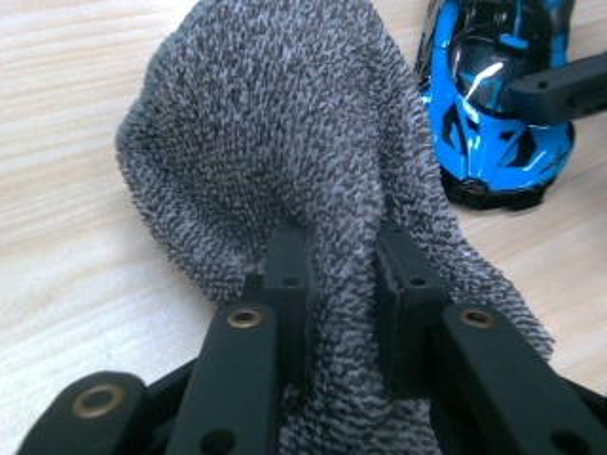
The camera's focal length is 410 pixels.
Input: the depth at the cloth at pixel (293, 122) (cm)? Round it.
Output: 9cm
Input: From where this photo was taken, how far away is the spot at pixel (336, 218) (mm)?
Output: 87mm
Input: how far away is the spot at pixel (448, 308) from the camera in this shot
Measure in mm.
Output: 71mm
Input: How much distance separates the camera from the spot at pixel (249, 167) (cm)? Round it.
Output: 9cm
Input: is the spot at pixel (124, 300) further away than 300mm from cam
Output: no
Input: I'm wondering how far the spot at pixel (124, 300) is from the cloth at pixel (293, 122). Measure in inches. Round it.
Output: 3in
